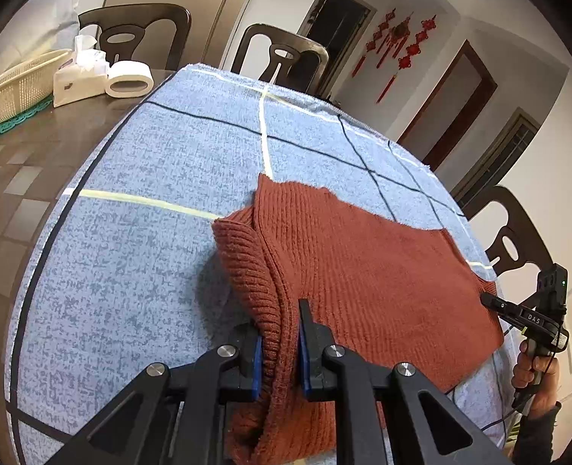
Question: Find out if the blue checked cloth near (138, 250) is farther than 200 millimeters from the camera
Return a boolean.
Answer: false

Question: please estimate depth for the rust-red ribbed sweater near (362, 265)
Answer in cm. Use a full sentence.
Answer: The z-distance from the camera to the rust-red ribbed sweater near (362, 265) is 17.5 centimeters.

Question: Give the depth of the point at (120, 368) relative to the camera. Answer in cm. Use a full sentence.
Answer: Along the camera's viewing axis, the point at (120, 368) is 7.7 centimeters out.

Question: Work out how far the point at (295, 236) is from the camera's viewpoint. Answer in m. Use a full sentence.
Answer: In camera coordinates, the point at (295, 236) has a depth of 0.161 meters.

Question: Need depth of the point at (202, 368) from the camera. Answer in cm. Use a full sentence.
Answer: The point at (202, 368) has a depth from the camera of 6.4 centimeters.

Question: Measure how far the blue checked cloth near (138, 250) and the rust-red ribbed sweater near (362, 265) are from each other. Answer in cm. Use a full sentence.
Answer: A string stretched from the blue checked cloth near (138, 250) to the rust-red ribbed sweater near (362, 265) would measure 15.8 centimeters.

